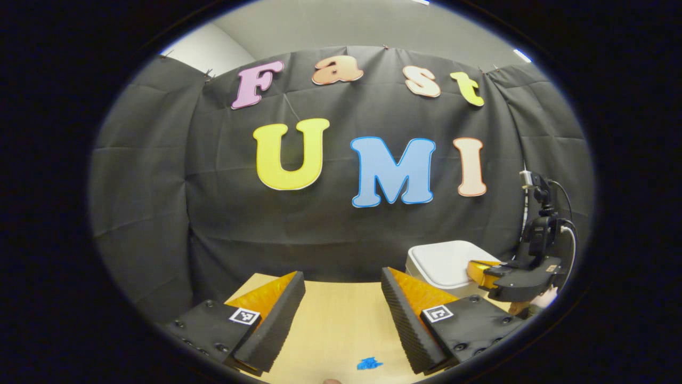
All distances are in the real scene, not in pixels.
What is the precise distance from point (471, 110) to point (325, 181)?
78.8 cm

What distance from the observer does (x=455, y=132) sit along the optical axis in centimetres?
55.7

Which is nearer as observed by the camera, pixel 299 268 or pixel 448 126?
pixel 448 126

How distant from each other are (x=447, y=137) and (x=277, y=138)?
2.406 feet

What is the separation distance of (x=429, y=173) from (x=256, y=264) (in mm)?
921

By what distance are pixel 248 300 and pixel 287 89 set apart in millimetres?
880

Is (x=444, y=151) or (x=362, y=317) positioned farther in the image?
(x=444, y=151)

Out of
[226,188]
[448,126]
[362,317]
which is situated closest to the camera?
[362,317]

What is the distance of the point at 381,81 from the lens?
1.979ft

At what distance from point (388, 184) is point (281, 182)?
0.430 metres

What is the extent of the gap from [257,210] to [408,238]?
2.159ft

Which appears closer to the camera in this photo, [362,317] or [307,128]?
[362,317]

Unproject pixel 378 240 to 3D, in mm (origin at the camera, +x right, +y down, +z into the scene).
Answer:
(157, 198, 677)

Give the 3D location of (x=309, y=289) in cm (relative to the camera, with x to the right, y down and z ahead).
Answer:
(-13.0, 43.3, 61.5)

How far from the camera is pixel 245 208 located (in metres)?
0.682

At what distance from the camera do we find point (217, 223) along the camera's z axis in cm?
69.0

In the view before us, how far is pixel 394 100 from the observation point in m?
0.614

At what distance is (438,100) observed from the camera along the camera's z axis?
0.563 m

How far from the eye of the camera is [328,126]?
25.48 inches

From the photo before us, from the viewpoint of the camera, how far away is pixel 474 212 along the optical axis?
2.004ft

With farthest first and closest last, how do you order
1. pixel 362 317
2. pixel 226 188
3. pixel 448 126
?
pixel 226 188 > pixel 448 126 > pixel 362 317

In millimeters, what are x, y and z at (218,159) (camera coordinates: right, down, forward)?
(-595, -216, 658)

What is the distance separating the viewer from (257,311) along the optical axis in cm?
7.2
